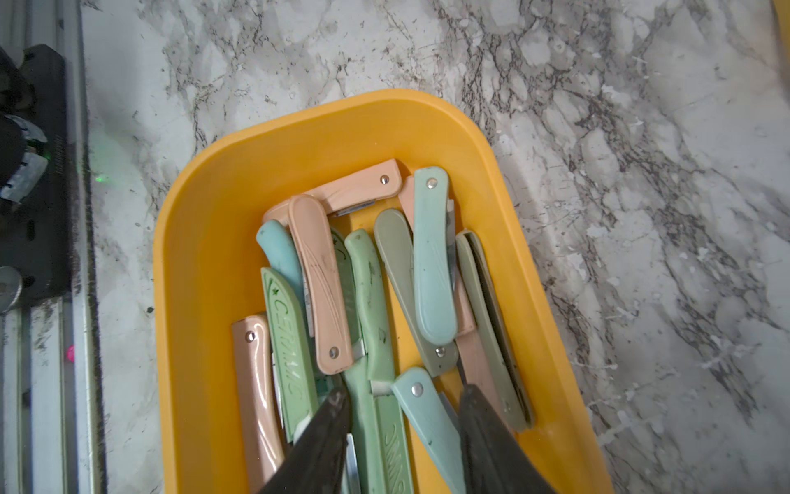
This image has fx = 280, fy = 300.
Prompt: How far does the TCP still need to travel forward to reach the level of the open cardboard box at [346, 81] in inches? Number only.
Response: not found

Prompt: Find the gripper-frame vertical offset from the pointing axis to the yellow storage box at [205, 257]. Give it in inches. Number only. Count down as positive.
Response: -0.7

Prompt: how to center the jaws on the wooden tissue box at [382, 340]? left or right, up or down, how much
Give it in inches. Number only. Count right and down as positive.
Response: no wooden tissue box in this image

